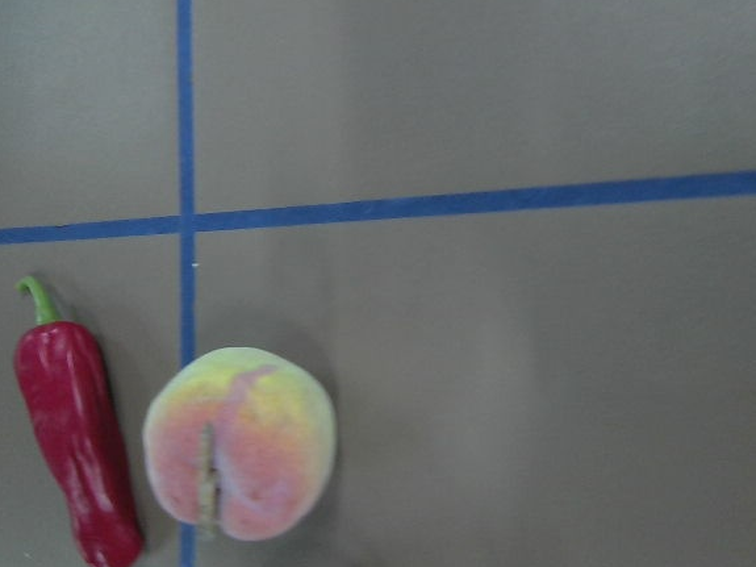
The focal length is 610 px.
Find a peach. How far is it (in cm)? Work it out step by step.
Location: (262, 413)
Edges: (147, 413), (331, 469)
Apparent span = sqrt((331 - 147)^2 + (469 - 413)^2) = 192 px
True span: about 8.4 cm
Depth = focal length * true span / apparent span = 610 * 8.4 / 192 = 26.7 cm
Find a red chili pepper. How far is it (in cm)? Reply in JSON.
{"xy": [59, 370], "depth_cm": 32.9}
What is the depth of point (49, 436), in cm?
32.3
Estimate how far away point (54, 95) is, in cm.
38.0
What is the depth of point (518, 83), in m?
0.279
